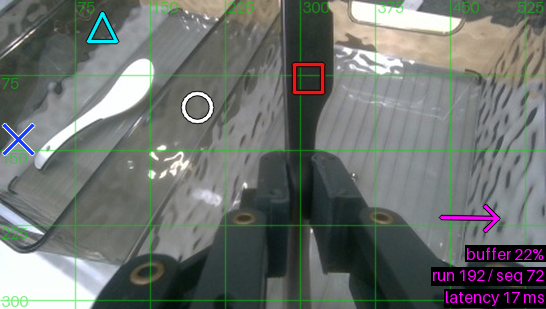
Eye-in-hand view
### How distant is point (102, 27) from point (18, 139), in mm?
126

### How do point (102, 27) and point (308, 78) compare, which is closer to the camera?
point (308, 78)

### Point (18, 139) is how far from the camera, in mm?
239

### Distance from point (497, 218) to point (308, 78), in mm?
135

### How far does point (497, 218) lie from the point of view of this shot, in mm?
143

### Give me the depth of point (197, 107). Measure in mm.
202

